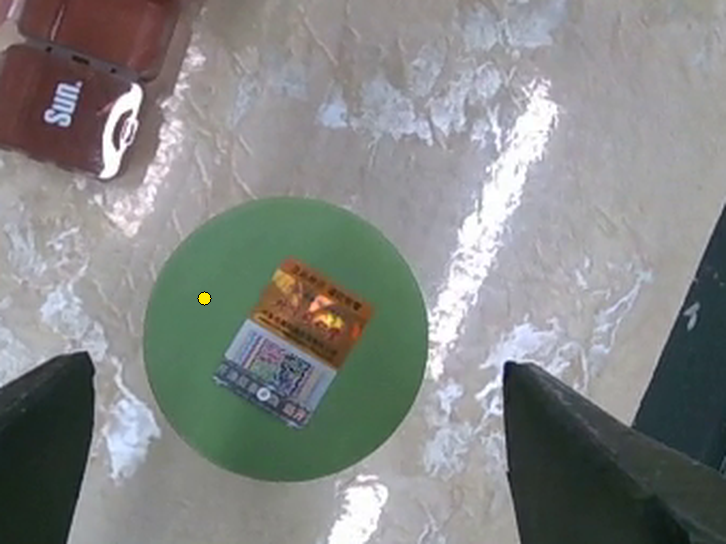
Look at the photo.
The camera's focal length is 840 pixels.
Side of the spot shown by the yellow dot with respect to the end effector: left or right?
left

